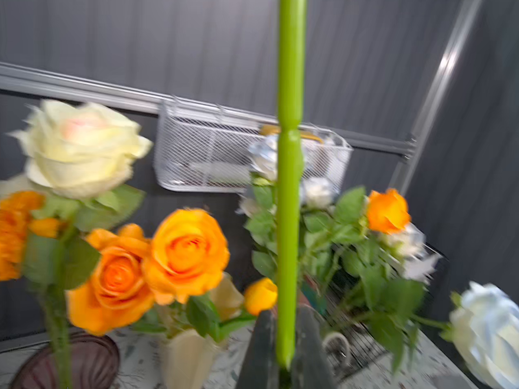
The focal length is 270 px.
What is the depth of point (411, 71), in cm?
75.3
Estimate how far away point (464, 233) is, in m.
0.744
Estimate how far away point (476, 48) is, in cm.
72.7
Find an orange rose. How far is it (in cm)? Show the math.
Pixel: (187, 261)
Endpoints: (165, 219), (203, 294)
Apparent size = sqrt((203 - 165)^2 + (294 - 219)^2) = 84 px
Physical size ≈ 6.4 cm
Distance = focal length * physical size / apparent size = 270 * 6.4 / 84 = 20.6 cm
